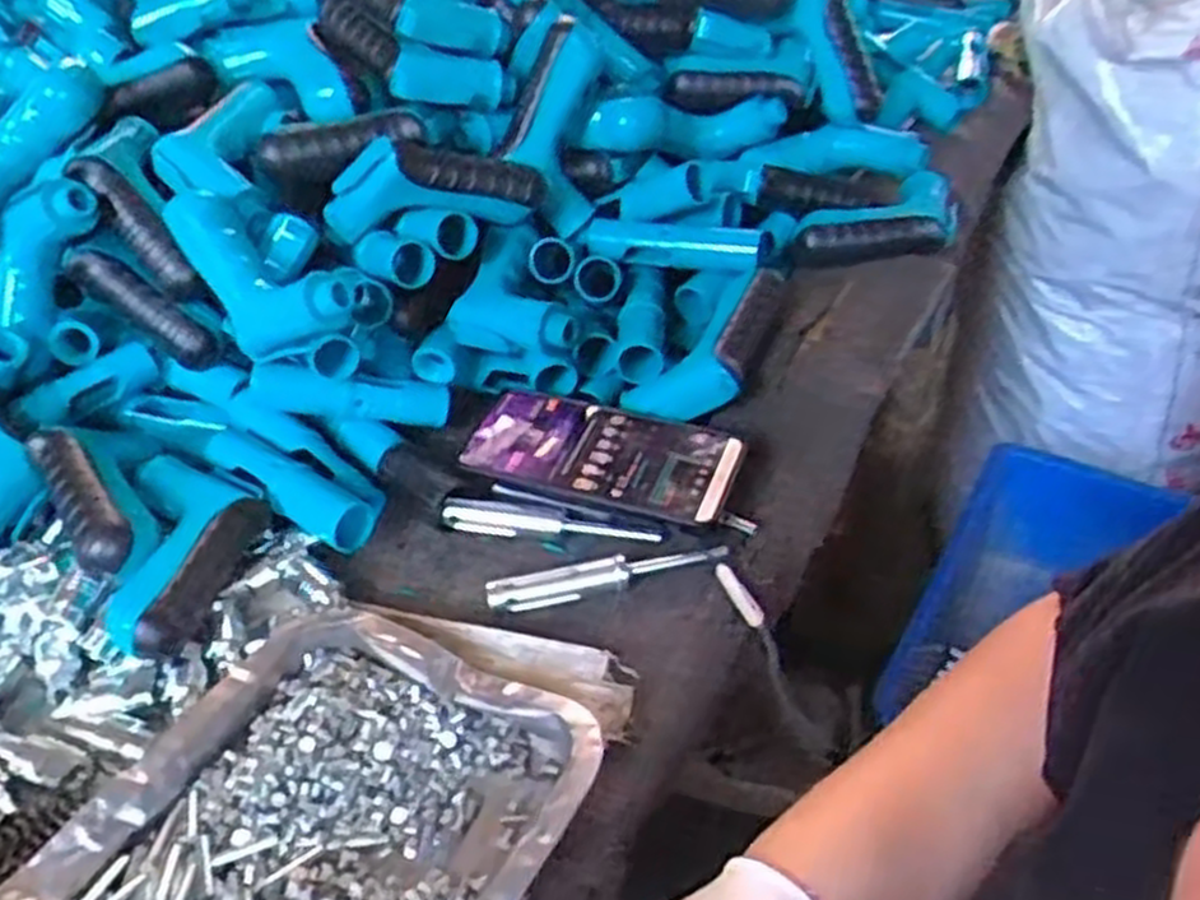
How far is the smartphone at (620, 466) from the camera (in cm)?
59.0
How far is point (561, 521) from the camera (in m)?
0.573
